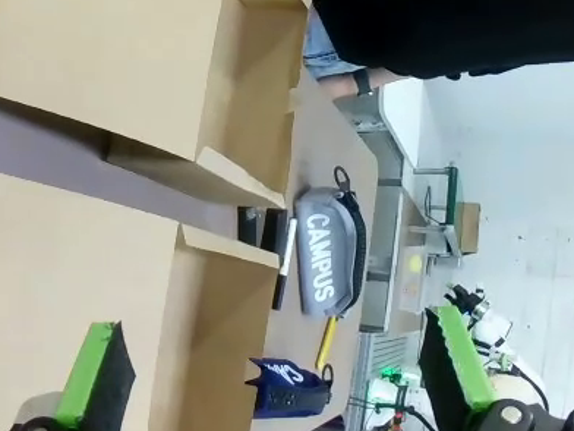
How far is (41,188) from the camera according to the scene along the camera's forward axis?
0.910 feet

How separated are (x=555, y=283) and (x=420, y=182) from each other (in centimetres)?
184.7

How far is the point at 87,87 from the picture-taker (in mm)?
306

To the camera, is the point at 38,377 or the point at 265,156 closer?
the point at 38,377

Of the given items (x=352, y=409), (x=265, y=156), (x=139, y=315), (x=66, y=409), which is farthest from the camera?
(x=352, y=409)

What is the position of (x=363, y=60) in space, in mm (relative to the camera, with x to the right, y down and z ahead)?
(129, -254, 848)

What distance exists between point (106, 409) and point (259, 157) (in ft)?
1.51

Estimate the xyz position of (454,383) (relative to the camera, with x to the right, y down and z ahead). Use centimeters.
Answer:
(3.8, 3.8, 11.3)

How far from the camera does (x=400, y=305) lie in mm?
2205

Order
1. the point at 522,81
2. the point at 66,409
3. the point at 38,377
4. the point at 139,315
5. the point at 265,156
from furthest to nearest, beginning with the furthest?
1. the point at 522,81
2. the point at 265,156
3. the point at 139,315
4. the point at 38,377
5. the point at 66,409

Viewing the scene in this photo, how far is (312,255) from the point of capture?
82.3 cm

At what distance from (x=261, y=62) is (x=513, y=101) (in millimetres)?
3190

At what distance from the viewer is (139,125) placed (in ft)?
1.09

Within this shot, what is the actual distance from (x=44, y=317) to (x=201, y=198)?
277mm

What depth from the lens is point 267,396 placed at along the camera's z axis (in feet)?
1.94

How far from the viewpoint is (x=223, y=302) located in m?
0.56

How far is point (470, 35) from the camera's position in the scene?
0.70 m

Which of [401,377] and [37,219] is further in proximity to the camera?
[401,377]

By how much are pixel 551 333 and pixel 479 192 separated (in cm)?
115.0

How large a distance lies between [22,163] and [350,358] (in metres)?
0.96

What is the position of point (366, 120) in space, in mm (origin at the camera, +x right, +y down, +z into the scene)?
(230, -269, 1497)

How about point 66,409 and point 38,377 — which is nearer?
point 66,409

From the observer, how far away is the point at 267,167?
557mm
